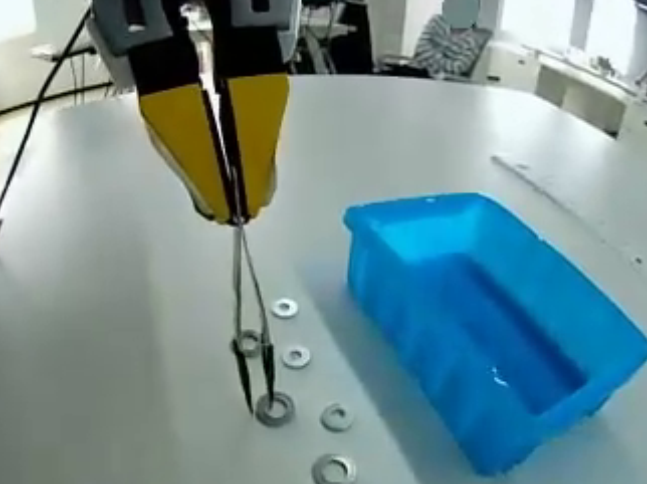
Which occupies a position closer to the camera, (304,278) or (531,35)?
(304,278)

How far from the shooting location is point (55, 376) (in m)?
0.192

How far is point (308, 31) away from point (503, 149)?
186.3 cm

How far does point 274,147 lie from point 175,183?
0.284 m

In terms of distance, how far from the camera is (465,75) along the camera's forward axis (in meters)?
2.196

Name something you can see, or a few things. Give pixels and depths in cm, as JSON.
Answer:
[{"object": "small flat silver washers", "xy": [276, 410], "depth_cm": 19.2}, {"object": "thin metal tweezers", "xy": [238, 308], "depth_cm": 24.2}]

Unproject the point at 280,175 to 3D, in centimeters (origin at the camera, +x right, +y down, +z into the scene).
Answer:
(-4.1, -6.5, 41.1)

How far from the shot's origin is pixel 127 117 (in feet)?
1.905

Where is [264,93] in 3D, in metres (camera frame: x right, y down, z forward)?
(-0.018, -0.049, 0.132)

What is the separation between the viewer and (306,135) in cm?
51.7

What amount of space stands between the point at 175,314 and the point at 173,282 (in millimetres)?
31

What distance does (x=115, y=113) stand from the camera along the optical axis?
607mm

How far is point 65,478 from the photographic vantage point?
143 millimetres

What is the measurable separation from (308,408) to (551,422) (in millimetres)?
114

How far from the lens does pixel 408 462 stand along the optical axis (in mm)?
173

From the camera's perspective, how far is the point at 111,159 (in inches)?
17.42

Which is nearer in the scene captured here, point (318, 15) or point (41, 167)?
point (41, 167)

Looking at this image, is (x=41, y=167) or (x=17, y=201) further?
(x=41, y=167)
